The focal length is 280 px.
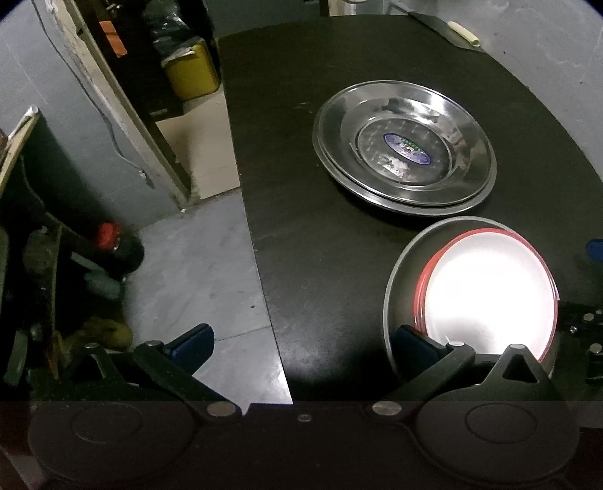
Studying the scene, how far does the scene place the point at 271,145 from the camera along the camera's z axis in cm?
25.9

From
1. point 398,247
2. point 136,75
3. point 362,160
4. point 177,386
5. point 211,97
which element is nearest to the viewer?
point 177,386

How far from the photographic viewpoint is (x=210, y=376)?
0.89m

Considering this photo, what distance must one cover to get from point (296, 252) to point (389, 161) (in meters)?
0.12

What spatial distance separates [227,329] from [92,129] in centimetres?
83.8

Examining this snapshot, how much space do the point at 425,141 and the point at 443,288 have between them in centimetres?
17.0

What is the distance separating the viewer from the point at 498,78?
30.2cm

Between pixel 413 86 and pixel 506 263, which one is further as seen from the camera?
pixel 413 86

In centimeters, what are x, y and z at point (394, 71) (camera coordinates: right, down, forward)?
(11.9, -25.2, 30.3)

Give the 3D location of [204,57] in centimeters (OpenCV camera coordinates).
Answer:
(-57.6, -114.6, 122.3)

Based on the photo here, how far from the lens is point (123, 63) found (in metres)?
1.00

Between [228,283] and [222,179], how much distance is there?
49.4 cm

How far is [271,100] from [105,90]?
68.1 centimetres

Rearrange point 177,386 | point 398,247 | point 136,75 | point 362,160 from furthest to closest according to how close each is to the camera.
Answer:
point 136,75
point 362,160
point 398,247
point 177,386

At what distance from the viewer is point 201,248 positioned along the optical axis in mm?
1083

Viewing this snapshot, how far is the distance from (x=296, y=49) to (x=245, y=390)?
94.6 cm

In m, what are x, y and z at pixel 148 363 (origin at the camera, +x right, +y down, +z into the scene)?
(-0.051, 0.034, 0.076)

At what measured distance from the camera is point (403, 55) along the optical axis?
1.058 ft

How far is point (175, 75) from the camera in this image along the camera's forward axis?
1.25 meters

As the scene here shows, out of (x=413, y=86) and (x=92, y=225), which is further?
(x=92, y=225)

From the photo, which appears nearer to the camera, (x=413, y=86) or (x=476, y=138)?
(x=476, y=138)

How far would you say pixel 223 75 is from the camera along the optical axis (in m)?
0.33

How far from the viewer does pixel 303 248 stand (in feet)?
0.70
